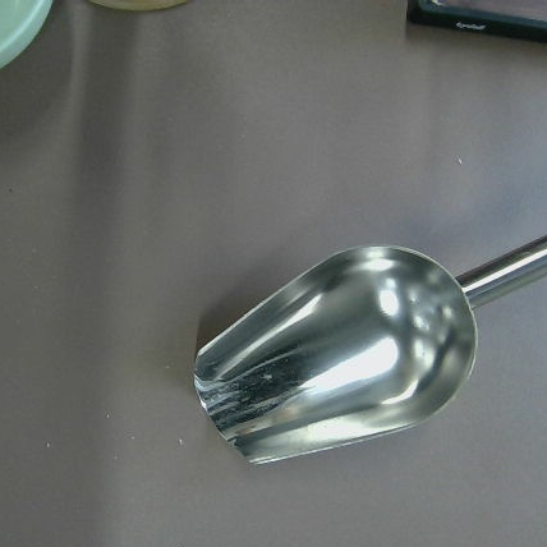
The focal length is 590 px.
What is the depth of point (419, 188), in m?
0.335
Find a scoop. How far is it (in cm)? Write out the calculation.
Position in the image: (334, 353)
Opposite edges: (391, 247), (435, 412)
Span in the image = √((435 - 391)² + (412 - 247)²) = 171 px
Actual span ≈ 8.9 cm
Depth = focal length × actual span / span in the image = 590 × 8.9 / 171 = 30.7 cm
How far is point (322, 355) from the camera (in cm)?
31.3
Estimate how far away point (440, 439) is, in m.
0.342
